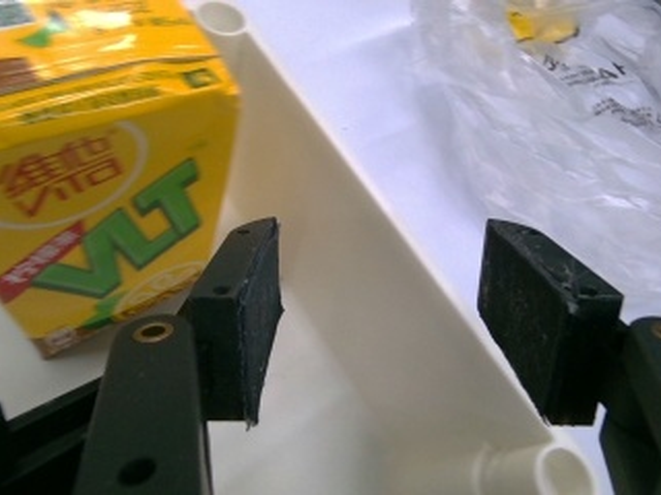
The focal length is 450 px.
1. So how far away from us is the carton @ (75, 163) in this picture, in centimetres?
9 cm
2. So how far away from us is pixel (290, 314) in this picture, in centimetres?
20 cm
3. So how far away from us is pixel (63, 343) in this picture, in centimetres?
16 cm
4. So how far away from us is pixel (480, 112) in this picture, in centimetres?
23 cm
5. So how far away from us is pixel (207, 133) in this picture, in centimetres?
11 cm
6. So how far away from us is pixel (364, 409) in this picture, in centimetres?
19 cm
